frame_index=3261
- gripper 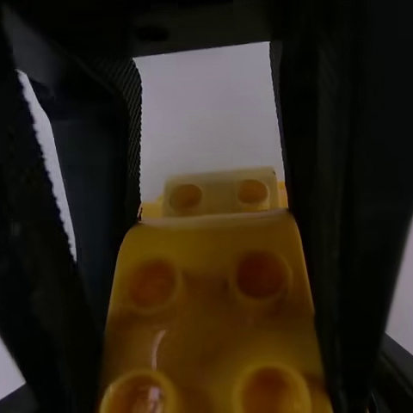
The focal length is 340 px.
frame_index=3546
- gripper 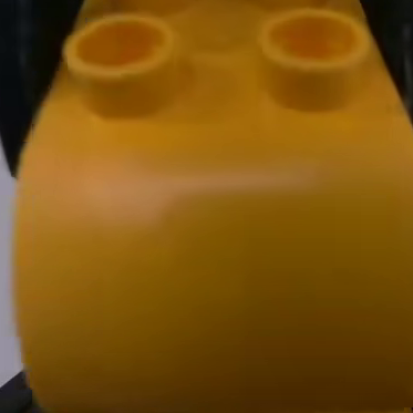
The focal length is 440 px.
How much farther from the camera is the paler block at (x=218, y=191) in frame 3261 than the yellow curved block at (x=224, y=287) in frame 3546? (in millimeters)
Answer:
48
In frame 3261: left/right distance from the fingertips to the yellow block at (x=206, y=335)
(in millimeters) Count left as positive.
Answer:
+5
